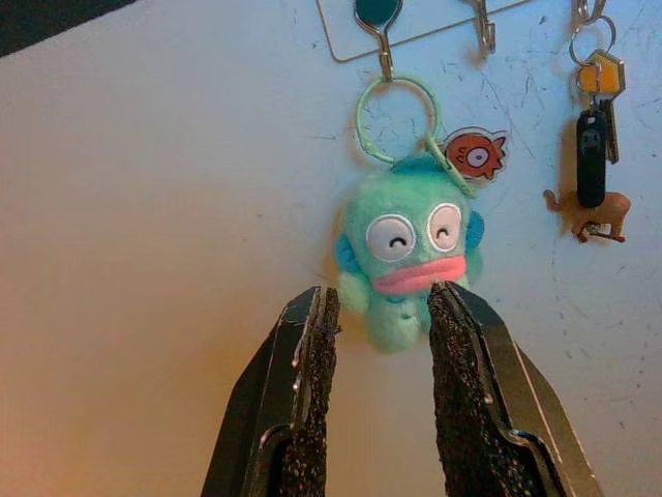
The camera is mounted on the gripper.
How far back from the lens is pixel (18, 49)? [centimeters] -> 21.4 cm
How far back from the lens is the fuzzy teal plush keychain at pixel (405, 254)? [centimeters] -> 18.6 cm
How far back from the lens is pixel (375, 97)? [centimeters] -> 19.4 cm
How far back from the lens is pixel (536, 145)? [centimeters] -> 19.2 cm
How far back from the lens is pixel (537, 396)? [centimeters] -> 7.1 cm
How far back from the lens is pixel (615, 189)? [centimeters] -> 19.4 cm
